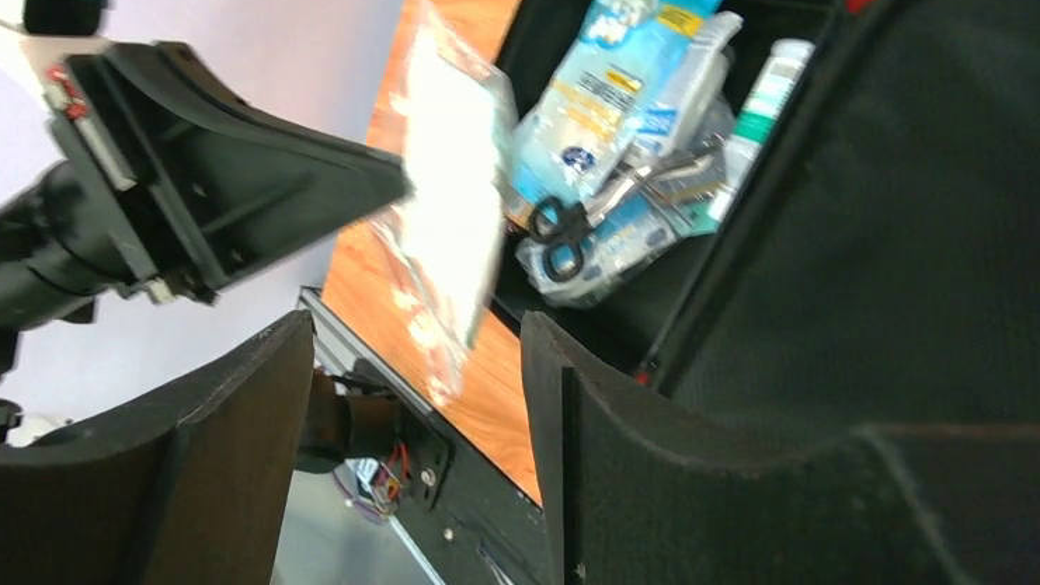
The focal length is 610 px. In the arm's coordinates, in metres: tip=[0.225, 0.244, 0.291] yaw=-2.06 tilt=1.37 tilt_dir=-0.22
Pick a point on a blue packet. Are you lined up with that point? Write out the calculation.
Blue packet: at (649, 9)
Spot straight below the gripper: (786, 390)
Offset right in the image ~ -0.044 m
Offset up in the image ~ 0.251 m
Image right, in the arm's axes = (cos(yaw), sin(yaw)) = (cos(-2.06), sin(-2.06)) = (-0.470, -0.883)
Image up, in the arm's axes = (-sin(yaw), cos(yaw)) = (0.883, -0.470)
Move = offset right * image right + offset up * image up = -0.044 * (-0.470, -0.883) + 0.251 * (0.883, -0.470) = (0.242, -0.079) m
New position = tip + move = (0.225, 0.244) + (0.242, -0.079) = (0.467, 0.165) m
Distance to move = sqrt(0.242**2 + (-0.079)**2) = 0.255 m
Lined up (within 0.02 m)? 0.255 >= 0.02, so no
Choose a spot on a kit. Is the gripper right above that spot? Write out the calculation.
Kit: at (859, 284)
Spot straight below the gripper: (786, 390)
Offset right in the image ~ 0.038 m
Offset up in the image ~ 0.039 m
Image right, in the arm's axes = (cos(yaw), sin(yaw)) = (cos(-2.06), sin(-2.06)) = (-0.470, -0.883)
Image up, in the arm's axes = (-sin(yaw), cos(yaw)) = (0.883, -0.470)
Move = offset right * image right + offset up * image up = 0.038 * (-0.470, -0.883) + 0.039 * (0.883, -0.470) = (0.017, -0.052) m
New position = tip + move = (0.225, 0.244) + (0.017, -0.052) = (0.242, 0.192) m
Distance to move = sqrt(0.017**2 + (-0.052)**2) = 0.055 m
Lined up (within 0.02 m)? 0.055 >= 0.02, so no
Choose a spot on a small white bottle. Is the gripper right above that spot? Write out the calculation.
Small white bottle: at (744, 135)
Spot straight below the gripper: (786, 390)
Offset right in the image ~ -0.004 m
Offset up in the image ~ 0.138 m
Image right, in the arm's axes = (cos(yaw), sin(yaw)) = (cos(-2.06), sin(-2.06)) = (-0.470, -0.883)
Image up, in the arm's axes = (-sin(yaw), cos(yaw)) = (0.883, -0.470)
Move = offset right * image right + offset up * image up = -0.004 * (-0.470, -0.883) + 0.138 * (0.883, -0.470) = (0.124, -0.061) m
New position = tip + move = (0.225, 0.244) + (0.124, -0.061) = (0.349, 0.183) m
Distance to move = sqrt(0.124**2 + (-0.061)**2) = 0.138 m
Lined up (within 0.02 m)? 0.138 >= 0.02, so no
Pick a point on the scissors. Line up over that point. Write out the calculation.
Scissors: at (562, 223)
Spot straight below the gripper: (786, 390)
Offset right in the image ~ -0.133 m
Offset up in the image ~ 0.129 m
Image right, in the arm's axes = (cos(yaw), sin(yaw)) = (cos(-2.06), sin(-2.06)) = (-0.470, -0.883)
Image up, in the arm's axes = (-sin(yaw), cos(yaw)) = (0.883, -0.470)
Move = offset right * image right + offset up * image up = -0.133 * (-0.470, -0.883) + 0.129 * (0.883, -0.470) = (0.176, 0.057) m
New position = tip + move = (0.225, 0.244) + (0.176, 0.057) = (0.401, 0.301) m
Distance to move = sqrt(0.176**2 + 0.057**2) = 0.185 m
Lined up to begin with (within 0.02 m)? 0.185 >= 0.02, so no
